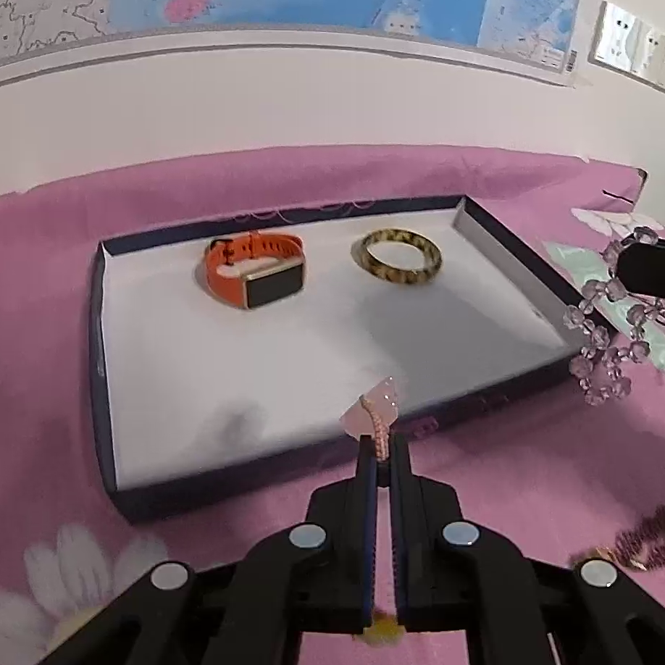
Would you mind estimating how wide the orange watch is?
Answer: Best guess: 6.3 cm.
